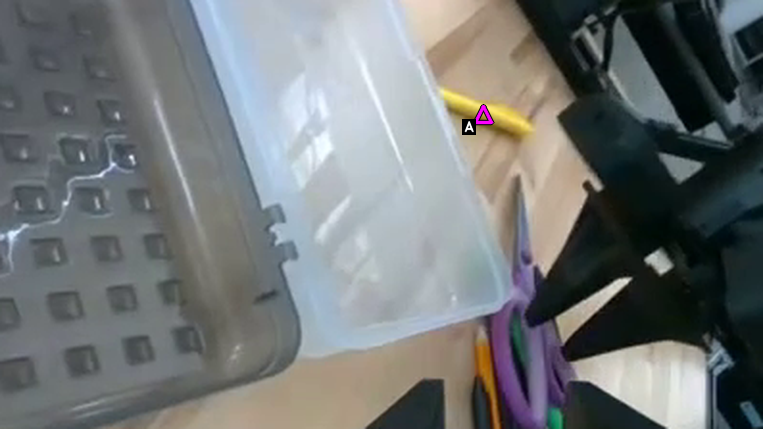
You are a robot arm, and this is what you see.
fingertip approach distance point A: 35.2 centimeters
